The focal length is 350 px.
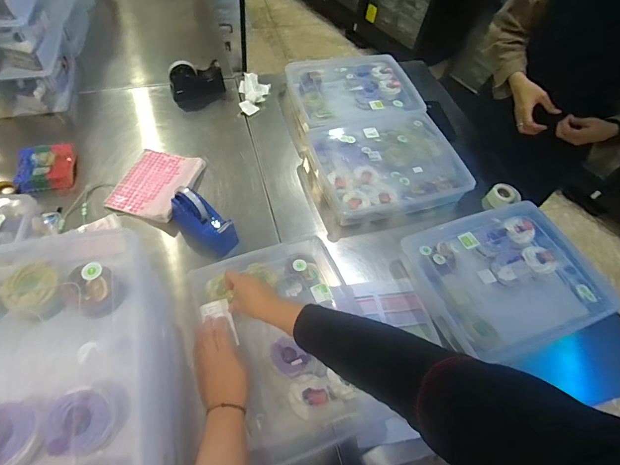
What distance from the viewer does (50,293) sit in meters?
0.430

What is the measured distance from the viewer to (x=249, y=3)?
2.455 metres

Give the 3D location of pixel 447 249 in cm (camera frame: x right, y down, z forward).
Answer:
(28.7, 3.6, 76.1)

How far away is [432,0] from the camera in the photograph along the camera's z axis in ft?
6.336

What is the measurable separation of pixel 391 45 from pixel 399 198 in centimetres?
185.7

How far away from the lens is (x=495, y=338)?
68.1cm

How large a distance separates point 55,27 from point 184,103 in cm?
37.5

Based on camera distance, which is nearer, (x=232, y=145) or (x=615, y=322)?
(x=615, y=322)

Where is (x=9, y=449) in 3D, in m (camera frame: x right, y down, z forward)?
(-0.314, 0.227, 0.340)

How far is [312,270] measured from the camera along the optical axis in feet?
2.288

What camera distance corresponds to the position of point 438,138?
3.009 ft

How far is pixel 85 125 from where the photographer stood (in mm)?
987

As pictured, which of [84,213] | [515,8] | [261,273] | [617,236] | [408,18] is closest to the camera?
[261,273]

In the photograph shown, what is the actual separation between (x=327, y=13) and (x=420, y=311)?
7.998ft

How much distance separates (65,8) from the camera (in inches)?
38.48

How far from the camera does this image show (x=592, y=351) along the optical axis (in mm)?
802

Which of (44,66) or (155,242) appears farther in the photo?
(44,66)

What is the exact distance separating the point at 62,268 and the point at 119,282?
0.076 m

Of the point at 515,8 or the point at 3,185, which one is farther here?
the point at 515,8

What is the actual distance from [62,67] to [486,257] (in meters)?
1.195

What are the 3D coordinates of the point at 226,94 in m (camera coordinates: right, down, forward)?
(-0.257, -0.422, 1.051)

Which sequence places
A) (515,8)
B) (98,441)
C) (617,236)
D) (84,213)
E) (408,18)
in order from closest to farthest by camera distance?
(98,441) → (84,213) → (515,8) → (617,236) → (408,18)

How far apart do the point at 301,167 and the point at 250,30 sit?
1.899 meters
